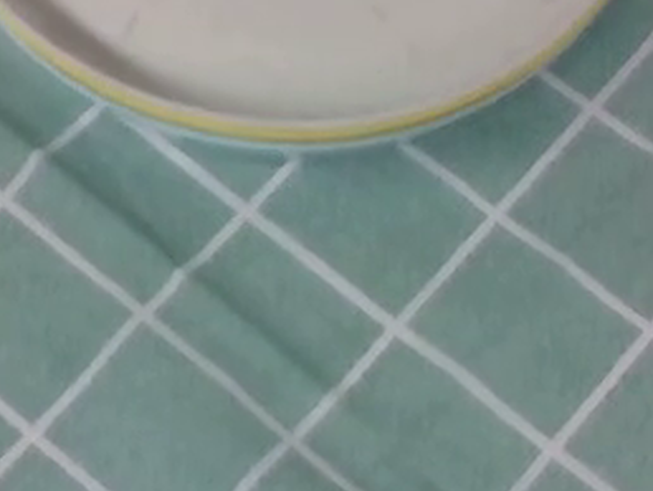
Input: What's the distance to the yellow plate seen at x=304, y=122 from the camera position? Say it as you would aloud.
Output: Thirty-eight centimetres.
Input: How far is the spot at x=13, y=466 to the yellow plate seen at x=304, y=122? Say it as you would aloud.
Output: Eleven centimetres.
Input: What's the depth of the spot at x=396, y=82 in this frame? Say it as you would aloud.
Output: Forty-one centimetres.
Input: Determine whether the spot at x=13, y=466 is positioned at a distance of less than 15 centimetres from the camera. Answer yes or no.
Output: No.
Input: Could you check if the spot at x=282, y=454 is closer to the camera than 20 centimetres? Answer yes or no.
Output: No.
